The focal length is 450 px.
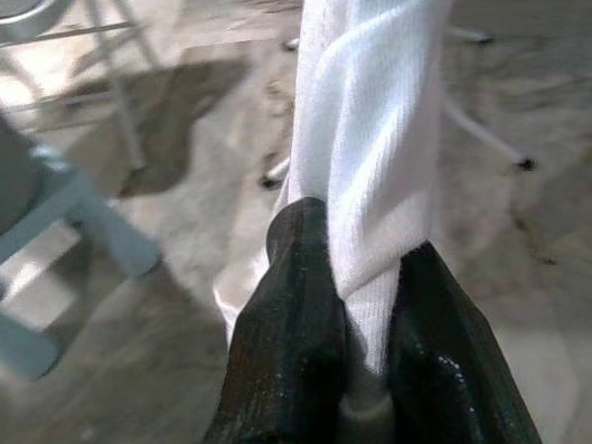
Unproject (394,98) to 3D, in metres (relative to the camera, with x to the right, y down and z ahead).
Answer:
(0.013, -0.017, 0.060)

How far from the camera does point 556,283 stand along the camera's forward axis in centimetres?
83.4

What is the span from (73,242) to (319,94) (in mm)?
1096

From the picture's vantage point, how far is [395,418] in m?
0.06

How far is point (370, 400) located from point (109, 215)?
0.87 metres

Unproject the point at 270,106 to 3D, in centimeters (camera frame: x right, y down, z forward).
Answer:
(-6.9, -30.9, 121.5)

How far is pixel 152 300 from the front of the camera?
3.055ft

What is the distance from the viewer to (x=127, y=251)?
907 mm

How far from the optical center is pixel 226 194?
1061 mm

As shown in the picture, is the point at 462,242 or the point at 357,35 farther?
the point at 462,242

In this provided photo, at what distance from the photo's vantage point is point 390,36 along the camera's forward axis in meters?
0.06

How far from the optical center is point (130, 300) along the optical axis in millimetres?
938

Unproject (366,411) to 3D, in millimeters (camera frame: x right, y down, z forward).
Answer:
(9, 25, 61)

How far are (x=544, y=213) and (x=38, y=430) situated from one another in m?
1.05

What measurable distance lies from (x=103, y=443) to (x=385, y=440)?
35.80 inches

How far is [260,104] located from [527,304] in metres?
0.81

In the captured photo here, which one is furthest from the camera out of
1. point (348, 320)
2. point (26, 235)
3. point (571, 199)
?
point (571, 199)

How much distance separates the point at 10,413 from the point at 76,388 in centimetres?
12.2

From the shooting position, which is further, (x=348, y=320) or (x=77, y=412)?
(x=77, y=412)

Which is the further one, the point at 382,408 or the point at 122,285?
the point at 122,285

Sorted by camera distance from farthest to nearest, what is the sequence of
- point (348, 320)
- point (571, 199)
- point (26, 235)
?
point (571, 199) > point (26, 235) > point (348, 320)

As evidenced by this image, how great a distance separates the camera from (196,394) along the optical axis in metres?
0.83

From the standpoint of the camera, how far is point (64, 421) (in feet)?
2.77
